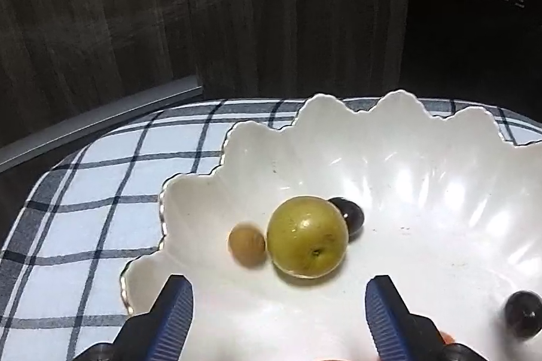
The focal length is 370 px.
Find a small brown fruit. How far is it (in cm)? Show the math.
Position in the image: (247, 242)
Endpoints: (244, 223), (248, 268)
Size in pixels = √((248 - 244)² + (268 - 223)²) = 45 px
Actual size ≈ 2.7 cm
Distance from the camera = focal length × actual size / size in pixels = 370 × 2.7 / 45 = 22.2 cm
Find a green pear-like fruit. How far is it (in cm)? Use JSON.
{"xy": [308, 236], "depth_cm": 19.9}
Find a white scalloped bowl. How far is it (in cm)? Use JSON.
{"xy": [451, 153], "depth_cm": 25.2}
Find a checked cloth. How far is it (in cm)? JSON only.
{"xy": [85, 213], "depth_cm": 27.3}
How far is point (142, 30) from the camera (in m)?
0.46
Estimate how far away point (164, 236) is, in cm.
18.6
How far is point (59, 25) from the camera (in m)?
0.39
